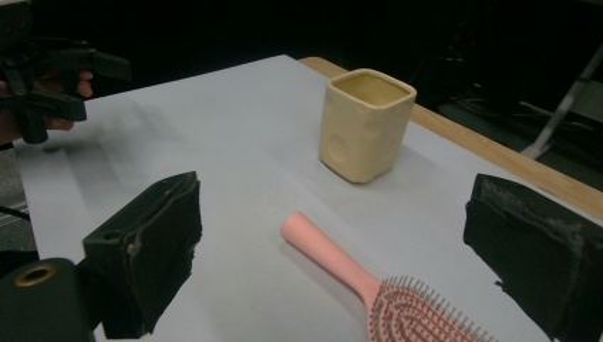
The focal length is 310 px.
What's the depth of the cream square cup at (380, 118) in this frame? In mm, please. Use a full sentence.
The depth of the cream square cup at (380, 118) is 313 millimetres.
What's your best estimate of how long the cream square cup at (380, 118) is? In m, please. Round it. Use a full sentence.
End to end, the cream square cup at (380, 118) spans about 0.13 metres.
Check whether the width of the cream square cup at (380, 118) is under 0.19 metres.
Yep.
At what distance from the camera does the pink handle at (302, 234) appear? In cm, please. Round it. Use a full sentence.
The pink handle at (302, 234) has a depth from the camera of 29 centimetres.
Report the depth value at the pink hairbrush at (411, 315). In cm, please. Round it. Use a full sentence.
From the viewpoint of this photo, the pink hairbrush at (411, 315) is 24 centimetres away.
